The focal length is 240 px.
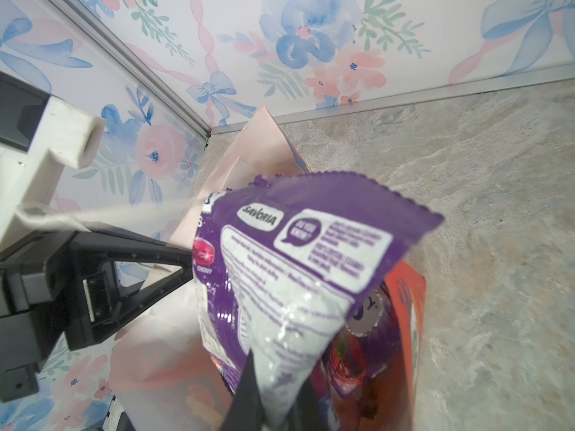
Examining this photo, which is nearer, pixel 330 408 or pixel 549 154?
pixel 330 408

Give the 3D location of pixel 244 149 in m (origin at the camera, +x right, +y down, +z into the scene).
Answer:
(-0.031, -0.043, 0.167)

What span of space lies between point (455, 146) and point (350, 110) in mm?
197

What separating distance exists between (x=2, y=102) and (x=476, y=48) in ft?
1.667

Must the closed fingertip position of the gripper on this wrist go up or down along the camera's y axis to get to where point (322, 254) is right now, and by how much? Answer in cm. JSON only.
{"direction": "up", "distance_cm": 4.1}

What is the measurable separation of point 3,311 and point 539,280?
0.432m

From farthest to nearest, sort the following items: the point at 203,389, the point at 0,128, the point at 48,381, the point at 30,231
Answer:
the point at 48,381, the point at 203,389, the point at 30,231, the point at 0,128

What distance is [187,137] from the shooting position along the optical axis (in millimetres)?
685

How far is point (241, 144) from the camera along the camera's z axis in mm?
166

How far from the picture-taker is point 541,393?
24.3 centimetres

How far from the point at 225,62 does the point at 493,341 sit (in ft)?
1.926

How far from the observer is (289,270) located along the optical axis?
65 millimetres

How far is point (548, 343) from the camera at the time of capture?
0.252 m

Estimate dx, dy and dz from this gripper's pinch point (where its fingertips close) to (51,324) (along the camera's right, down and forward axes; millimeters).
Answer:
(-121, 4, 29)

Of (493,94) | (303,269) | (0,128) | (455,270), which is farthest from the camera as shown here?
(493,94)

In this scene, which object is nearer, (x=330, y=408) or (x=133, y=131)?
(x=330, y=408)

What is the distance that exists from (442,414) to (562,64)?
0.450 m

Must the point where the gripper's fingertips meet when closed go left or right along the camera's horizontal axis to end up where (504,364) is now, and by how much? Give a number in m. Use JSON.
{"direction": "right", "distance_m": 0.229}

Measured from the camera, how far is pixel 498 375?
0.259 meters

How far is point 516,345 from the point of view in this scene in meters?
0.261

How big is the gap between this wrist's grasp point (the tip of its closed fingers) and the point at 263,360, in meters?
0.033

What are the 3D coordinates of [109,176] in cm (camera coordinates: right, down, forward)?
(-39.9, -8.3, 52.3)

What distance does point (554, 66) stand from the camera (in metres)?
0.347

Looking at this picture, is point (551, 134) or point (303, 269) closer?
point (303, 269)

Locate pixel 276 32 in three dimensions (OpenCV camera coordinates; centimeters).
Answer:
(-2.0, -29.0, 40.9)

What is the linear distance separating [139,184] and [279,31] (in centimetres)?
45.0

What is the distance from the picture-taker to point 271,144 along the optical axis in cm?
16.2
